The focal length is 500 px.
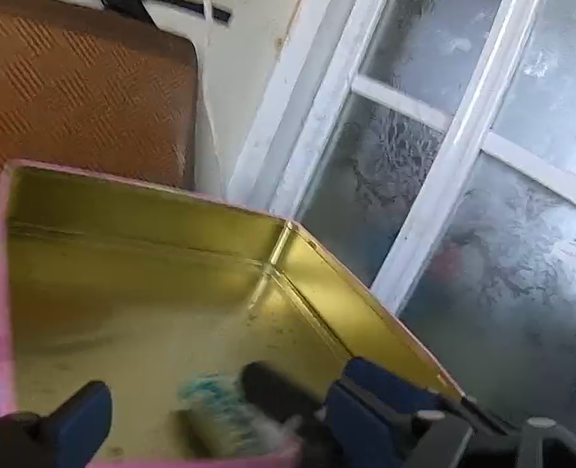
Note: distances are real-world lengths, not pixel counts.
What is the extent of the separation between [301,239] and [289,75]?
0.752ft

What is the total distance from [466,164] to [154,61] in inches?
12.95

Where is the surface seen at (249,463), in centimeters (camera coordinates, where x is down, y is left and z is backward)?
(9.7, 1.5, -19.8)

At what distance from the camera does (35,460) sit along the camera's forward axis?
7.1cm

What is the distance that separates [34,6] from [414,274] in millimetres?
454

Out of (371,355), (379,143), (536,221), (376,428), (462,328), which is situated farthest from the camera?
(379,143)

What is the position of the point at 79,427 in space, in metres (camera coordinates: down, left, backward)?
(0.045, 0.048, -0.105)

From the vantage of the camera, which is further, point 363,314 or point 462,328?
point 462,328

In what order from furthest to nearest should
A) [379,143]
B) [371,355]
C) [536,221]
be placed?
[379,143] > [536,221] > [371,355]

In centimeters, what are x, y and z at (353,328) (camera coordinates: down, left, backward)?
(8.4, -6.0, -45.1)

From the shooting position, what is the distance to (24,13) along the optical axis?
344 mm

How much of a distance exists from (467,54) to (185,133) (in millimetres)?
333

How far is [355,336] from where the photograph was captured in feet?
1.466

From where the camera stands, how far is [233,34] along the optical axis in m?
0.560

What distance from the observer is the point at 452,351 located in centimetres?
52.7

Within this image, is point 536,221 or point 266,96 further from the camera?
point 266,96

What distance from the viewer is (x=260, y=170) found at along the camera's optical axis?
0.660 meters

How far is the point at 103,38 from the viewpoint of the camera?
1.344ft

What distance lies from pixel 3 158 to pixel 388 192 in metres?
0.425

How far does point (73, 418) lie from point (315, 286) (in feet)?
1.342

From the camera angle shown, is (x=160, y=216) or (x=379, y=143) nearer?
(x=160, y=216)

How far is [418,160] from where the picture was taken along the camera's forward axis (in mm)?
575

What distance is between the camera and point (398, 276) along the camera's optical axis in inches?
21.32
